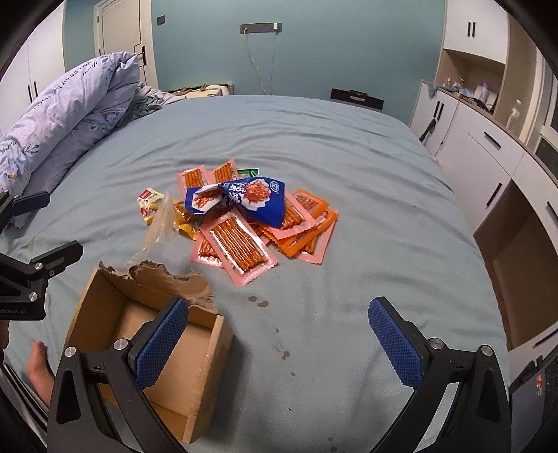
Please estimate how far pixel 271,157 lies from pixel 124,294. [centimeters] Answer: About 38.5 centimeters.
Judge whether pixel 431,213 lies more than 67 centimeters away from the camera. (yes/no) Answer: No.
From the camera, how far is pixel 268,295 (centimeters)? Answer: About 25.4 centimeters.
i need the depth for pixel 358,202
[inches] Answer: About 14.4 inches.
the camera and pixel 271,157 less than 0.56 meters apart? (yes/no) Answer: Yes.
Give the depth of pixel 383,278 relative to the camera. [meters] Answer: About 0.269 meters.
